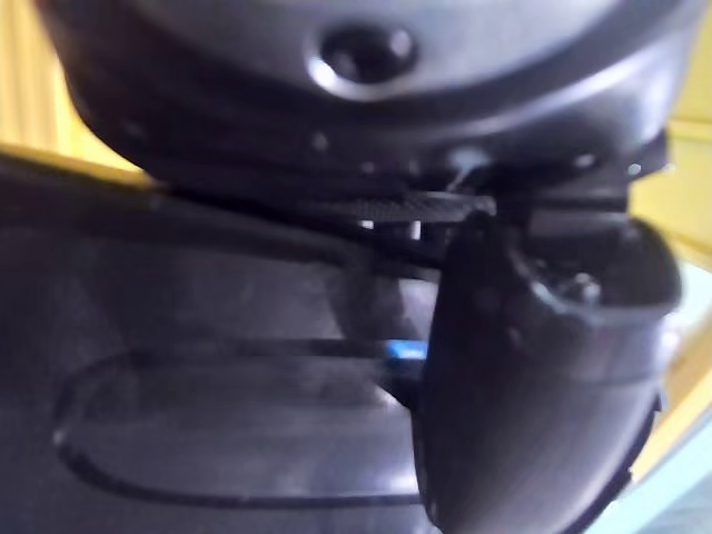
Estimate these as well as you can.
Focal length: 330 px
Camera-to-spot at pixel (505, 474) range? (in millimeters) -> Measured from the camera, the spot at pixel (505, 474) is 64 mm away.
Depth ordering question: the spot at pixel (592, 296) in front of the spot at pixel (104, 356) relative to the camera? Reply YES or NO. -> YES
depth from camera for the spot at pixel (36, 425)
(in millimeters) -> The camera is separated from the spot at pixel (36, 425) by 91 mm.
